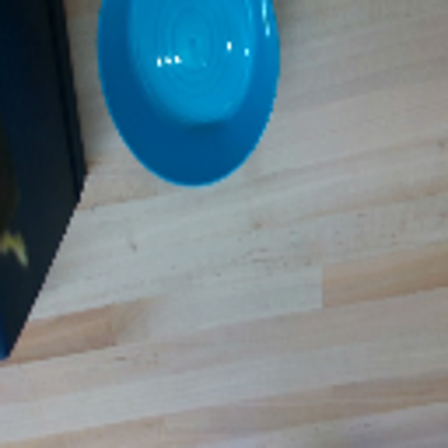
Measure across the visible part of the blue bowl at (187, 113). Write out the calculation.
Real size ≈ 12.1 cm
Opposite edges: (106, 92), (274, 92)
Size in pixels = 274 - 106 = 168 px
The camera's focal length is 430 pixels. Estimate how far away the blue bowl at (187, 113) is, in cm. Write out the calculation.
Depth = focal length * real size / size in pixels = 430 * 12.1 / 168 = 31.0 cm
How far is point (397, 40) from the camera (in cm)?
32.3
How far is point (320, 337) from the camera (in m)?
0.40
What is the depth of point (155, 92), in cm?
32.8
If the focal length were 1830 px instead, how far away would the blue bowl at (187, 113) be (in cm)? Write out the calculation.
Depth = focal length * real size / size in pixels = 1830 * 12.1 / 168 = 131.8 cm
